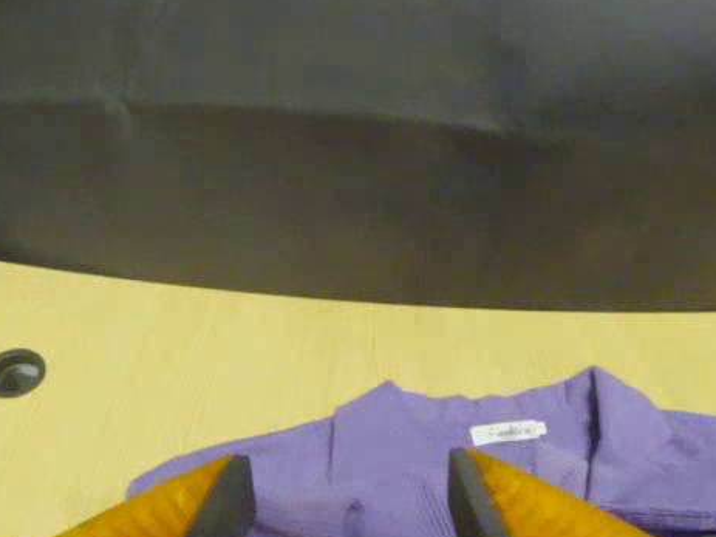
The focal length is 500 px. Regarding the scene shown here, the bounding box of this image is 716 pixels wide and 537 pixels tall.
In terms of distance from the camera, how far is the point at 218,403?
331 millimetres

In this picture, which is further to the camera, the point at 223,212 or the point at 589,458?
the point at 223,212

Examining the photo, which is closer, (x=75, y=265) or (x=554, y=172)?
(x=554, y=172)

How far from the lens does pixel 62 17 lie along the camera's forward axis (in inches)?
11.76

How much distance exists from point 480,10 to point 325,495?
1.216ft

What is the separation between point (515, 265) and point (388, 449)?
23.2cm

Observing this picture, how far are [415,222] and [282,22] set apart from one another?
0.21 meters

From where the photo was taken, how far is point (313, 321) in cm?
42.0

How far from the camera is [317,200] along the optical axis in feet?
1.32

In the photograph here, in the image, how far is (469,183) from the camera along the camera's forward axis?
1.266 ft

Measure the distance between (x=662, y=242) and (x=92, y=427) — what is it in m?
0.51

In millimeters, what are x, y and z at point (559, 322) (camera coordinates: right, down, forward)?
(192, 61, 442)

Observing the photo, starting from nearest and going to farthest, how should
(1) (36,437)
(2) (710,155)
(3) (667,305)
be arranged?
(1) (36,437) < (2) (710,155) < (3) (667,305)

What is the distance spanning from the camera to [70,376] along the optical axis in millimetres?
328

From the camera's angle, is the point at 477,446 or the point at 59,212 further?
the point at 59,212

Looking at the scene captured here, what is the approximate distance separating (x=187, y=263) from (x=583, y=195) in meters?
0.37

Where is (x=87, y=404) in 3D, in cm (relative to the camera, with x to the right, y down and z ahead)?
(-19.5, 11.5, 30.9)

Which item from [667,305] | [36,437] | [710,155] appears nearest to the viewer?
[36,437]

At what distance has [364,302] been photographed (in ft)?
1.46

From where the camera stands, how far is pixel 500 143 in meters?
0.36

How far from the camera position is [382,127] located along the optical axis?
359 mm

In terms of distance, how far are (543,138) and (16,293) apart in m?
0.50

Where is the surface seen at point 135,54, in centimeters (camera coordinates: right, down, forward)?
(-17.4, -18.7, 32.4)
